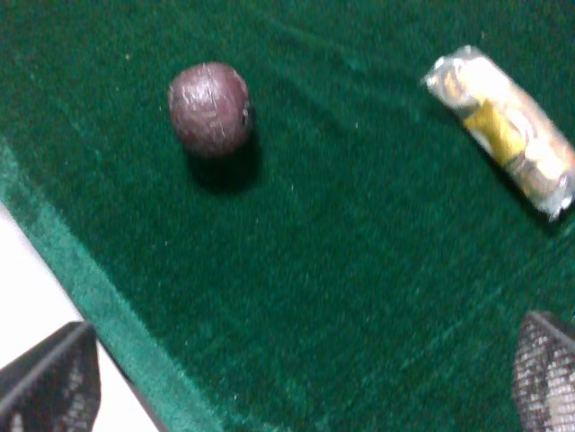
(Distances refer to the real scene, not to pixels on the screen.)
d(the spot at pixel x=466, y=383, the spot at pixel x=84, y=228): 10.5 inches
the spot at pixel x=466, y=383 camera range: 13.5 inches
viewer distance to the spot at pixel x=14, y=53: 15.9 inches
the spot at pixel x=57, y=89 distance from viewpoint: 15.6 inches
depth reading for the spot at pixel x=84, y=228: 14.5 inches
distance the spot at pixel x=47, y=47 to the spot at pixel x=227, y=238: 7.8 inches
